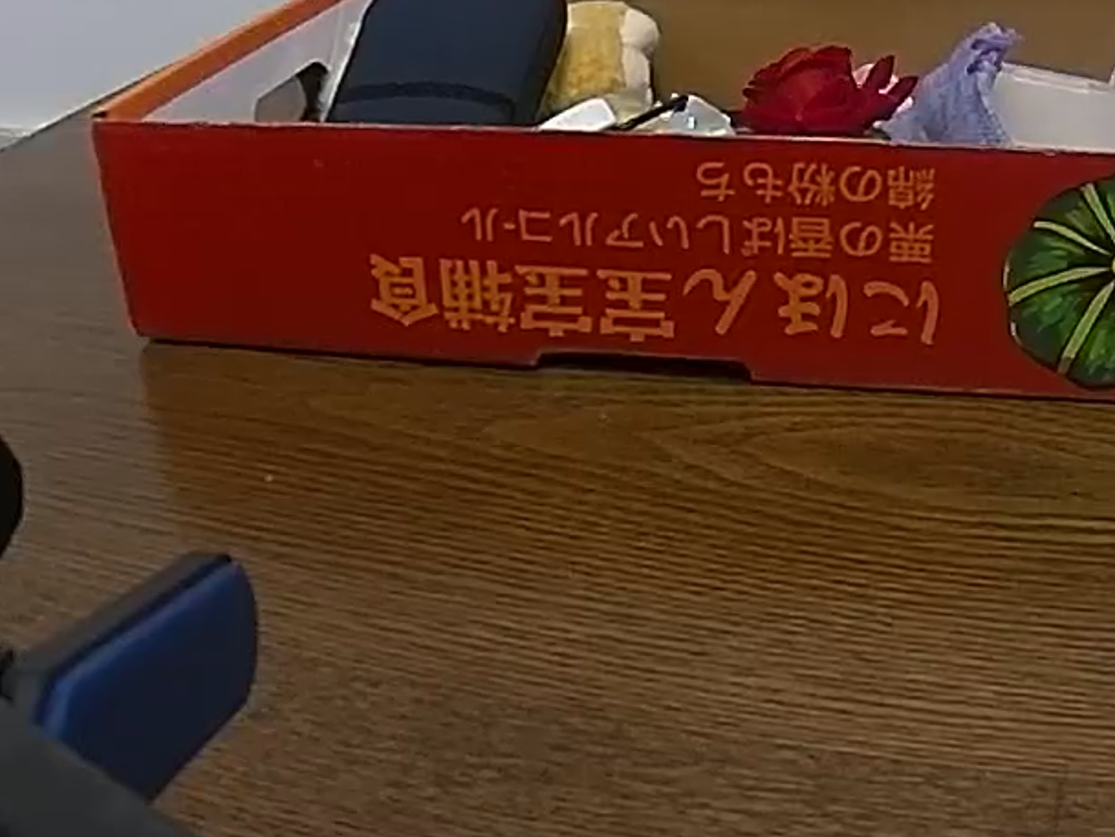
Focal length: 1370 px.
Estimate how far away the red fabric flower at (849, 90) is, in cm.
41.8
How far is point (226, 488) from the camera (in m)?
0.324
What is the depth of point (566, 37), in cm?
48.6
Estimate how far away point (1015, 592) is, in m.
0.281
